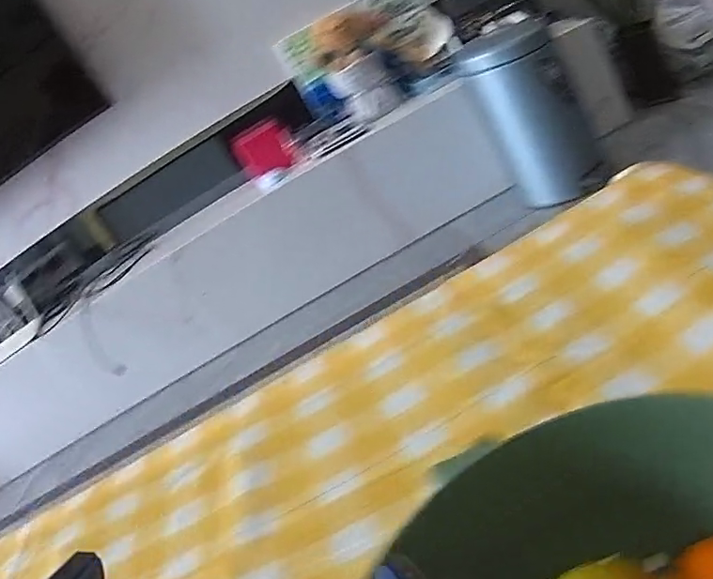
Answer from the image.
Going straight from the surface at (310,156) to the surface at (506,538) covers 1.5 metres.
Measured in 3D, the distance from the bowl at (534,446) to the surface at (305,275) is 1.5 metres.
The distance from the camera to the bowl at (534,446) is 0.3 metres.
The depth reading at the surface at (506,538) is 0.3 metres.
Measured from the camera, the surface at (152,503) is 0.5 metres away.
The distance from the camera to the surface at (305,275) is 1.8 metres.
